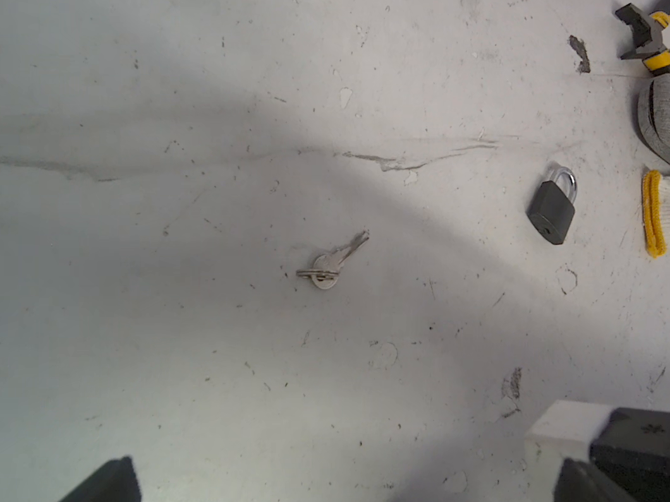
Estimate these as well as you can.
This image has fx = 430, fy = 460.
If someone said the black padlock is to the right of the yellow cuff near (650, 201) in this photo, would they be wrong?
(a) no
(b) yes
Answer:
b
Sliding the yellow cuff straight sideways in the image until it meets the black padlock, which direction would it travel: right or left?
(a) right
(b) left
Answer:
b
